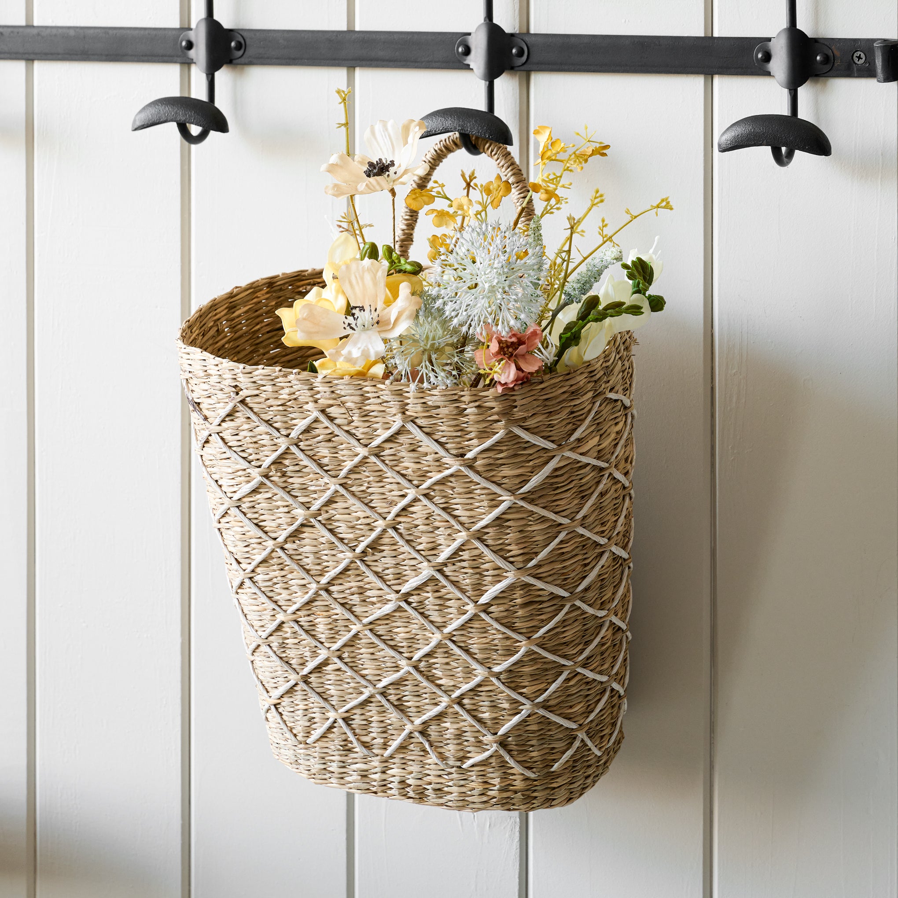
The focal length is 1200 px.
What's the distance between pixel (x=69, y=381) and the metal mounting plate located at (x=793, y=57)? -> Approximately 69.8 cm.
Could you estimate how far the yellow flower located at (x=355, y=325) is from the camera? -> Approximately 82.8 cm.
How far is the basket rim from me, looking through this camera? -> Approximately 82.3 cm.
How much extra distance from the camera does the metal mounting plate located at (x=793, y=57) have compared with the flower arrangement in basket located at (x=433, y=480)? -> Approximately 18.6 cm.
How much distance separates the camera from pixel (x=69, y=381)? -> Approximately 110.0 cm.
